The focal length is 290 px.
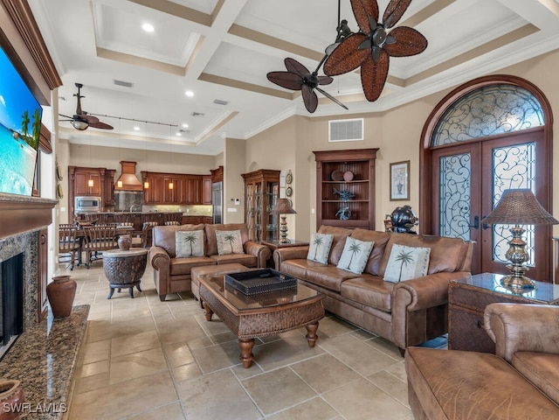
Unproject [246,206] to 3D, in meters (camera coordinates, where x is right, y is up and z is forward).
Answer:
(-0.87, 0.08, 7.77)

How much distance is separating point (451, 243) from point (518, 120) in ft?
8.24

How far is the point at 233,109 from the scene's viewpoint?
6.43 metres

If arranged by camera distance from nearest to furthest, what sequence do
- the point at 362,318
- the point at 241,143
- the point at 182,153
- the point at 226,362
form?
the point at 226,362 → the point at 362,318 → the point at 241,143 → the point at 182,153

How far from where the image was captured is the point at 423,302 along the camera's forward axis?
2.36m

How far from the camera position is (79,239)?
5773mm

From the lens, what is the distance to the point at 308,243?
4613 millimetres

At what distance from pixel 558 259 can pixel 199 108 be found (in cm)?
672

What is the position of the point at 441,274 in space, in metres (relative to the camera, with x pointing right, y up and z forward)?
(1.47, -0.58, 2.65)

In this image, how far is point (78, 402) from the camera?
1.90m

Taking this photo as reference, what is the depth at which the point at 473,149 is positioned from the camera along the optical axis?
4520 mm

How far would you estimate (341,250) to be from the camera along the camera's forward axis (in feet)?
12.8

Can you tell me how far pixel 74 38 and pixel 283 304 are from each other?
13.5ft

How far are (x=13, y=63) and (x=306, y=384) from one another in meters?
3.56

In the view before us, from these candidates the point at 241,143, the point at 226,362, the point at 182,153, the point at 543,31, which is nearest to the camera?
the point at 226,362

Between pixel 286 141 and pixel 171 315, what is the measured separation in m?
4.26

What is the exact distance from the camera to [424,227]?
5.08 meters

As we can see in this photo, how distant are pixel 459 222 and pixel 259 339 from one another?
3.78m

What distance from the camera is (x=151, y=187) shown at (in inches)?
406

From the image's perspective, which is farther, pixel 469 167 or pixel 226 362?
pixel 469 167

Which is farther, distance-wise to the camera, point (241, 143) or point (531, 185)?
point (241, 143)

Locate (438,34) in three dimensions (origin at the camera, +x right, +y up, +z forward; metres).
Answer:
(2.16, 2.39, 3.99)

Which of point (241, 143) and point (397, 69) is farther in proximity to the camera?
point (241, 143)
